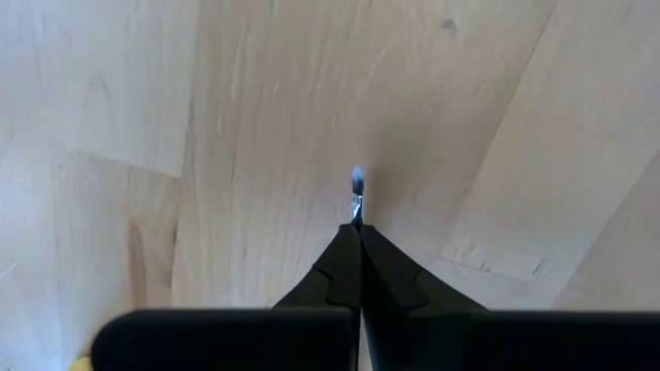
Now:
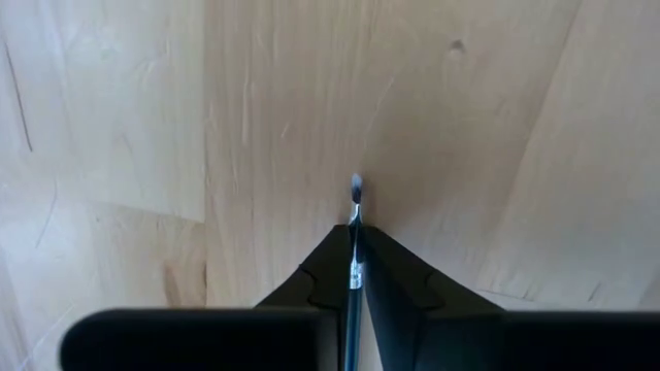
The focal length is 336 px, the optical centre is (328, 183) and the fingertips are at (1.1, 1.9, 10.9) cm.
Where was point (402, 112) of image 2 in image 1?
[392, 84]
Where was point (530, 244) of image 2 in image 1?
[491, 220]
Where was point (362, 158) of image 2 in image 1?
[348, 126]
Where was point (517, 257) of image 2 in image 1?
[477, 232]
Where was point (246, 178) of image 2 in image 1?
[233, 137]
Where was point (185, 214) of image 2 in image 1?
[160, 168]
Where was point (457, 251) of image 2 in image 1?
[424, 224]
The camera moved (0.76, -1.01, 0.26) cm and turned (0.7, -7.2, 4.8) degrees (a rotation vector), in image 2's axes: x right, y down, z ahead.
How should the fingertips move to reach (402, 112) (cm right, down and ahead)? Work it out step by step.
Same point in image 1: (392, 84)
Lens distortion: small
Without the rotation = (392, 84) rotated by (-0.7, 7.2, -4.8) degrees = (428, 79)
Disparity in y = 79 - 112 = -33 px
Pixels from centre = 79 - 183 = -104 px
Depth = (focal length · move down - pixels from centre · move ahead) / disparity = (336 · (-1.01) - (-104) · 0.26) / (-33) = (-339.36 - (-27.04)) / (-33) = -312.32 / (-33) = 9.5 cm
Right of the camera = (x - centre x) · depth / focal length = (402 - 328) · 9.5 / 336 = 2.1 cm
Down from the camera = (y - centre y) · depth / focal length = (112 - 183) · 9.5 / 336 = -2.0 cm
Offset = (right, down, depth) - fingertips = (2.1, -2.0, 9.5) - (1.1, 1.9, 10.9) = (1.0, -3.9, -1.4) cm
Is that point where the fingertips would close? no
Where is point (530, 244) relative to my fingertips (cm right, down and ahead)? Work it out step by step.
Same point in image 1: (491, 220)
Lens distortion: small
Without the rotation = (491, 220) rotated by (-0.7, 7.2, -4.8) degrees = (550, 210)
Disparity in y = 210 - 244 = -34 px
Pixels from centre = 210 - 183 = 27 px
Depth = (focal length · move down - pixels from centre · move ahead) / disparity = (336 · (-1.01) - 27 · 0.26) / (-34) = (-339.36 - 7.02) / (-34) = -346.38 / (-34) = 10.2 cm
Right of the camera = (x - centre x) · depth / focal length = (530 - 328) · 10.2 / 336 = 6.1 cm
Down from the camera = (y - centre y) · depth / focal length = (244 - 183) · 10.2 / 336 = 1.9 cm
Offset = (right, down, depth) - fingertips = (6.1, 1.9, 10.2) - (1.1, 1.9, 10.9) = (5.0, 0.0, -0.7) cm
Is that point where the fingertips would close? no
